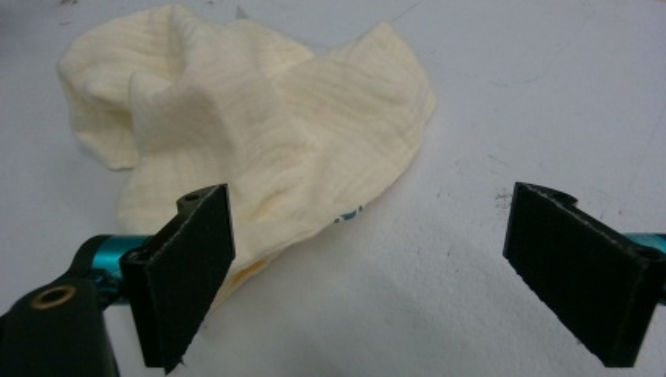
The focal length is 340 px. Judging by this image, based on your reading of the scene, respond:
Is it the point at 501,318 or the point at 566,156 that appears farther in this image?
the point at 566,156

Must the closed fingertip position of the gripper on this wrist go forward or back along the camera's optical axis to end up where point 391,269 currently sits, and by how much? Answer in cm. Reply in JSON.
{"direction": "forward", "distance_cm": 3.9}

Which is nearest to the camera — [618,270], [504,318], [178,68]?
[618,270]

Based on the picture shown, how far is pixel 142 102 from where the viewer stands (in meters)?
0.14

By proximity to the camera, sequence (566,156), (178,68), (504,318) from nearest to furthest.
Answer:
(504,318) → (178,68) → (566,156)

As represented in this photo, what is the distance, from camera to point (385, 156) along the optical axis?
18.0cm

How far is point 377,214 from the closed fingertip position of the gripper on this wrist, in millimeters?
59

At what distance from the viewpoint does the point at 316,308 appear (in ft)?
0.46

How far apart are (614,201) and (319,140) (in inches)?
6.06

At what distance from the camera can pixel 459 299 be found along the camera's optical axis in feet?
0.46

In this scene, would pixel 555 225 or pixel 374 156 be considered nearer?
pixel 555 225

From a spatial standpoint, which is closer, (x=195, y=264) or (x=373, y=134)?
(x=195, y=264)

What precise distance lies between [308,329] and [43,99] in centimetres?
25.9

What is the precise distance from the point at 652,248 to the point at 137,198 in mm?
182

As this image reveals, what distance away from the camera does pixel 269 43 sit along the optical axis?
0.735ft

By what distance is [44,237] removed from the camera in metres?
0.17

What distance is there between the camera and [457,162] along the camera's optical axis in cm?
18.9

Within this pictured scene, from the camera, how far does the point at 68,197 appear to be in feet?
0.61

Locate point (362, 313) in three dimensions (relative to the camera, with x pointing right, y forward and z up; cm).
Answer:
(1.2, 13.9, -5.1)

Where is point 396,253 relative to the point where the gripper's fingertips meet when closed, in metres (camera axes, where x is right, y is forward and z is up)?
(0.020, 0.044, -0.023)

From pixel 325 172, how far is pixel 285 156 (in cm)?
2.3

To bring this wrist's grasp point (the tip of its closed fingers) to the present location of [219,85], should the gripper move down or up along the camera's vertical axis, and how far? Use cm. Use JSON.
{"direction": "up", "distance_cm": 5.0}

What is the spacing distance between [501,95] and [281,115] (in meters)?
0.15

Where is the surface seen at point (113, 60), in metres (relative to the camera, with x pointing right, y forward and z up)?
(-0.110, 0.170, 0.064)

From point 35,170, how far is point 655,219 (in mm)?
333

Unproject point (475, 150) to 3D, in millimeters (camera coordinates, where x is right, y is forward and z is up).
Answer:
(81, 195, 22)

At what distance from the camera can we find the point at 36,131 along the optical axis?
0.734ft
